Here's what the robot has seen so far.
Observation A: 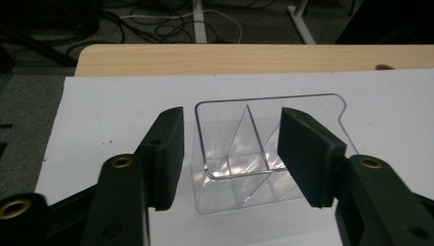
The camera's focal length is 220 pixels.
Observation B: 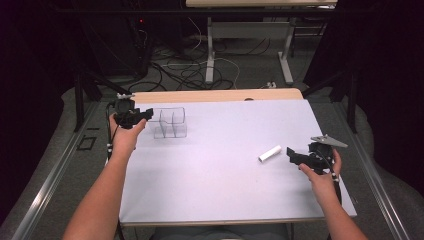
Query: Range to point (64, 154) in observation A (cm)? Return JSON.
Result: {"estimate_cm": 23.7}
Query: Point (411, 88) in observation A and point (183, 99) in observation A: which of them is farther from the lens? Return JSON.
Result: {"estimate": "point (411, 88) in observation A"}
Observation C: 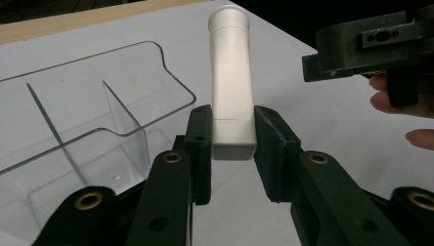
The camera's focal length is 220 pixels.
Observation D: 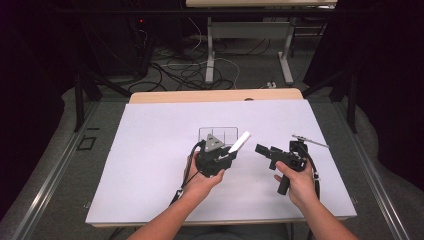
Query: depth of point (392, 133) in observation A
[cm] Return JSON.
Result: {"estimate_cm": 31.1}
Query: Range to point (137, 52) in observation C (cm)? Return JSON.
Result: {"estimate_cm": 16.7}
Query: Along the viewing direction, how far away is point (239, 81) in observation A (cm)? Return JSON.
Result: {"estimate_cm": 33.0}
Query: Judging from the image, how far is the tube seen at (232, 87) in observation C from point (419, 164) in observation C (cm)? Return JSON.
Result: {"estimate_cm": 30.1}
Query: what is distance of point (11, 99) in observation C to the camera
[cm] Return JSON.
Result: {"estimate_cm": 12.9}
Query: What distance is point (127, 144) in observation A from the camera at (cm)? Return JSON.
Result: {"estimate_cm": 25.3}
